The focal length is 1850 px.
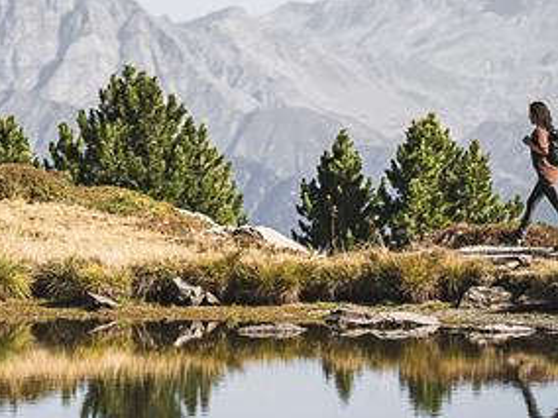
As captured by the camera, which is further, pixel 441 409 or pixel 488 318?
pixel 488 318

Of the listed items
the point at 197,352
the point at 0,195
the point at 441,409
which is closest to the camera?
the point at 441,409

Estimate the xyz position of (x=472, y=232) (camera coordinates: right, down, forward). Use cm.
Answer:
(476, 58, 4556)

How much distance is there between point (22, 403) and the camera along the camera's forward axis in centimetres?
2144

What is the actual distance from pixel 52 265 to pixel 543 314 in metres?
9.65

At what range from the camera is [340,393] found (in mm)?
22374

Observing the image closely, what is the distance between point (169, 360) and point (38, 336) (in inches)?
164

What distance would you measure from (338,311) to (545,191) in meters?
6.12

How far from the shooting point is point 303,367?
81.9 feet

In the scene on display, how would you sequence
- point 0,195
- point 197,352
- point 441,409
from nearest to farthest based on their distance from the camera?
point 441,409 < point 197,352 < point 0,195

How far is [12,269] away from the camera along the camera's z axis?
34673mm

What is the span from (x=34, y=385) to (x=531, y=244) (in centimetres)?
2154

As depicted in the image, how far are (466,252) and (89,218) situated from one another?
14.7m

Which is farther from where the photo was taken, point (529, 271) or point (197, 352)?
point (529, 271)

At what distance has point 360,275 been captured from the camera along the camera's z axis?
3461cm

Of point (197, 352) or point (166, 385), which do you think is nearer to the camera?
point (166, 385)

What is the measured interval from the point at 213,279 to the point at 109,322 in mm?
3781

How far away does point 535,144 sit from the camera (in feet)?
117

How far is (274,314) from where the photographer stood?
32.4 meters

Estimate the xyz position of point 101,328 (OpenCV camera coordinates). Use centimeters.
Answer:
(-293, 198, 3051)

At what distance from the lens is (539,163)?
35.1 meters

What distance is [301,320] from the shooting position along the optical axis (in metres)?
31.5

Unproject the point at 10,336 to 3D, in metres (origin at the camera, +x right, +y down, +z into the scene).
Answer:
(-4.23, 2.02, 29.20)
